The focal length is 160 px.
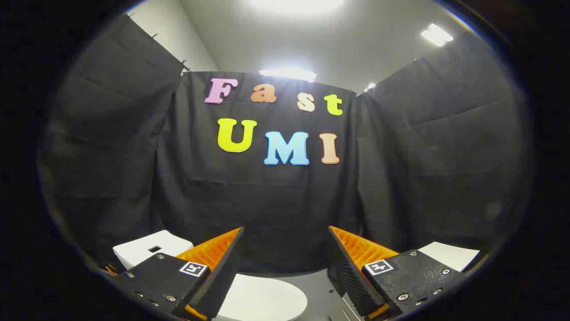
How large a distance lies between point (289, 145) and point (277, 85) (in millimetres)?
648

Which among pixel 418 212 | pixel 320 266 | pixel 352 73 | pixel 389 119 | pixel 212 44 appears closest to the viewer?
pixel 418 212

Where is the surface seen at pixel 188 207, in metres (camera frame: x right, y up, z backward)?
(-0.717, -0.403, -1.010)

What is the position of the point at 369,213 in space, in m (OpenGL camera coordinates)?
(0.567, -0.419, -0.938)

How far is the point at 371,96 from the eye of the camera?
45.30 inches

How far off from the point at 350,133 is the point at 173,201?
1524 millimetres

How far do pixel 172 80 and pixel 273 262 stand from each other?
196.9cm

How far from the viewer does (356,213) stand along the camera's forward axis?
1.09 metres

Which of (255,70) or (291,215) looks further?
(255,70)

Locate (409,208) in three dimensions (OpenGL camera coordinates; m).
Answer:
(0.716, -0.330, -0.693)

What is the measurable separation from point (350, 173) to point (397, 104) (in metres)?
0.70

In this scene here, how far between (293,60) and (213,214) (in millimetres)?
2535

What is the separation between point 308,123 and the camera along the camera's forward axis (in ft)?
4.15

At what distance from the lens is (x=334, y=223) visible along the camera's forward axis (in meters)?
1.15

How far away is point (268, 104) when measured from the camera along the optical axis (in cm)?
126.3

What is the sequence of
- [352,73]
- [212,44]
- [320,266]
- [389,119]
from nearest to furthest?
[389,119] → [320,266] → [212,44] → [352,73]

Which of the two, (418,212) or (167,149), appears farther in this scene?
(167,149)

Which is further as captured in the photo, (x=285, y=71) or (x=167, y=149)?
(x=285, y=71)

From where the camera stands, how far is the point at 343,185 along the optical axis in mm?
1191

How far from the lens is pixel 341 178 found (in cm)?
121.1

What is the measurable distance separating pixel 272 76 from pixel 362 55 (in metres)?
1.57

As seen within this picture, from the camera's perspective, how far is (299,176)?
1.19 meters

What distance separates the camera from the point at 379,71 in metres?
1.95
